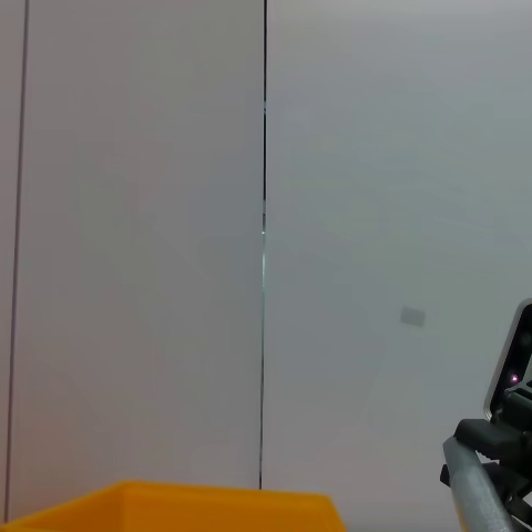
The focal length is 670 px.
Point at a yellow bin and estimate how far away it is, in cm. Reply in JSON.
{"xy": [131, 507], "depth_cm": 55.5}
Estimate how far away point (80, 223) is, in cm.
56.9
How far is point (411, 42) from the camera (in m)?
0.861
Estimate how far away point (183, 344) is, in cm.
70.8
